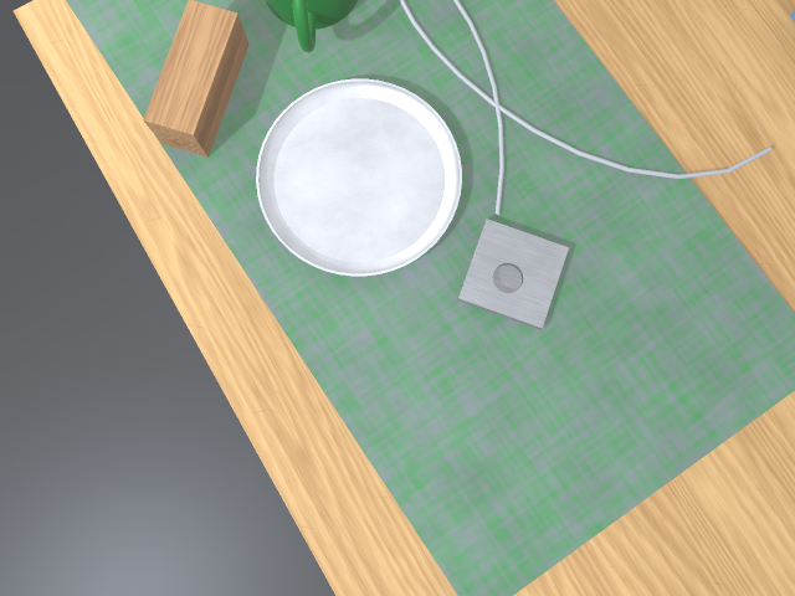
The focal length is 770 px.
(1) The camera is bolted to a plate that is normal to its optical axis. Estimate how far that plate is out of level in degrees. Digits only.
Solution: 10
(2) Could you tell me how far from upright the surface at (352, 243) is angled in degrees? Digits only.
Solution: 90
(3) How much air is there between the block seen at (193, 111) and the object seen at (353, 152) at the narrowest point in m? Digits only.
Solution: 0.040
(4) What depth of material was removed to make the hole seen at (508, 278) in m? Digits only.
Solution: 0.007
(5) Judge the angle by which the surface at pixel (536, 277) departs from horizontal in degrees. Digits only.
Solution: 0
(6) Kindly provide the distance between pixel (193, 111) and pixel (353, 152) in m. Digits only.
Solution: 0.124
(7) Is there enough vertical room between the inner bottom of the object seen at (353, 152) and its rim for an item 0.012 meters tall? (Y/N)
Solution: N
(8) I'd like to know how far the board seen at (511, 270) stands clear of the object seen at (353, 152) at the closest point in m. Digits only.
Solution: 0.024
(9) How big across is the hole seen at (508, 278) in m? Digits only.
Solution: 0.023
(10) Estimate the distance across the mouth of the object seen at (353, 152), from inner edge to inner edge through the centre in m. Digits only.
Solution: 0.155
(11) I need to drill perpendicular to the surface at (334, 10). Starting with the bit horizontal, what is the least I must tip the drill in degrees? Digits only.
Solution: 6
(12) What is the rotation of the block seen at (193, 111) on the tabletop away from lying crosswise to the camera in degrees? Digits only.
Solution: 73
